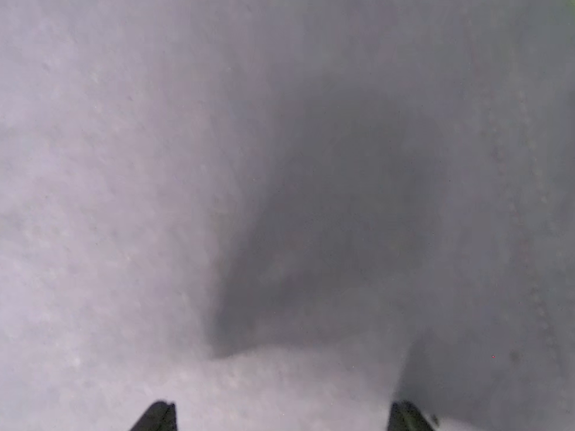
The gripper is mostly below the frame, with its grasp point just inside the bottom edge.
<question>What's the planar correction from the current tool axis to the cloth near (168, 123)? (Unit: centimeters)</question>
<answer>It's 2.9 centimeters to the left and 5.7 centimeters up in the gripper's frame.</answer>
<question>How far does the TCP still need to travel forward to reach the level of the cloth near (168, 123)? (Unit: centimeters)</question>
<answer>Still 4.1 centimeters.</answer>
